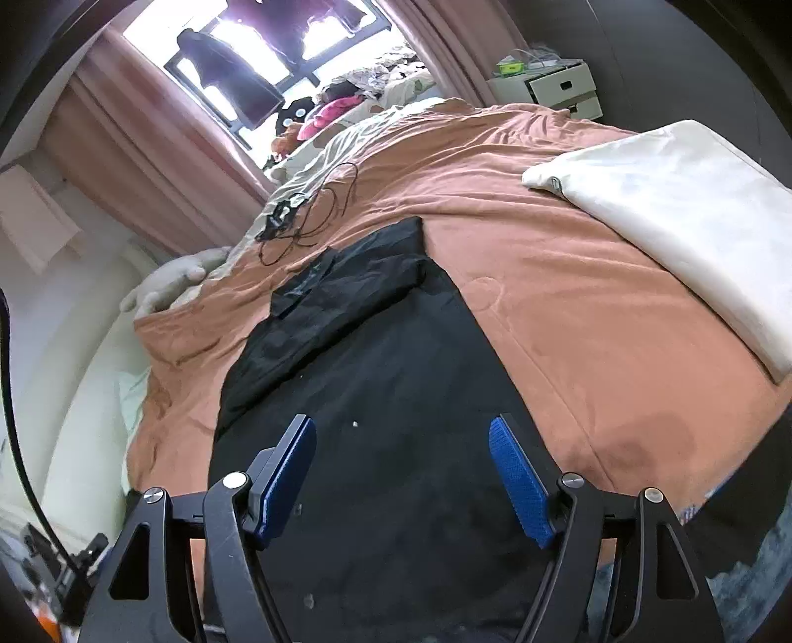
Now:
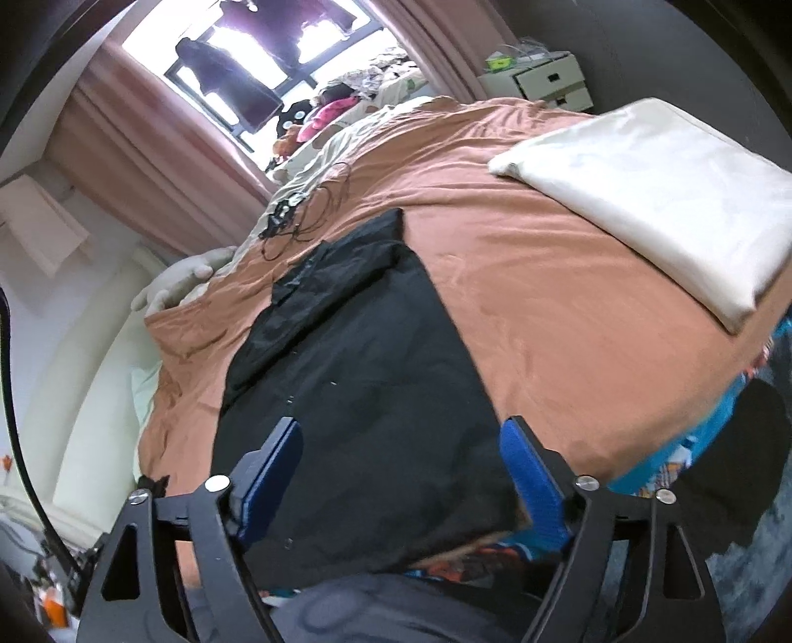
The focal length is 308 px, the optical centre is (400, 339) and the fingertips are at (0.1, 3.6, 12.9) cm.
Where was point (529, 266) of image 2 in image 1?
[584, 300]
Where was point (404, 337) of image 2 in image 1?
[441, 374]
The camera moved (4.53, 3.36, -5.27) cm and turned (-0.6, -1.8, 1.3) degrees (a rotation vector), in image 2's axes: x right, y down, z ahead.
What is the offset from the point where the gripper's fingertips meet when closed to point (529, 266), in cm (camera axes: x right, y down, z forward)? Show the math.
Same point in image 1: (584, 300)
Lens distortion: too large to triangulate
Depth ~ 30.5 cm
Right of the camera ~ 13.9 cm
Down from the camera ~ -7.8 cm
From the fingertips = (right, down, depth) - fingertips = (13.9, -7.8, 30.5) - (0.1, 3.6, 12.9) = (13.8, -11.4, 17.6) cm
Between the fingers? no
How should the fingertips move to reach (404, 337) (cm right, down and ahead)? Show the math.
Same point in image 1: (441, 374)
Lens distortion: small
With the camera's turn undone = (441, 374) rotated by (0.6, 1.8, -1.3) degrees = (452, 370)
Parallax in x = 452 - 404 = 48 px
Pixels from centre = 452 - 400 = 52 px
Depth = (focal length * move right - pixels from centre * move ahead) / parallax = (308 * 4.53 - 52 * (-5.27)) / 48 = (1395.24 - (-274.04)) / 48 = 1669.28 / 48 = 34.8 cm
Right of the camera = (x - centre x) * depth / focal length = (404 - 400) * 34.8 / 308 = 0.5 cm
Down from the camera = (y - centre y) * depth / focal length = (337 - 339) * 34.8 / 308 = -0.2 cm
From the fingertips = (right, down, depth) - fingertips = (0.5, -0.2, 34.8) - (0.1, 3.6, 12.9) = (0.4, -3.8, 21.9) cm
Between the fingers? no
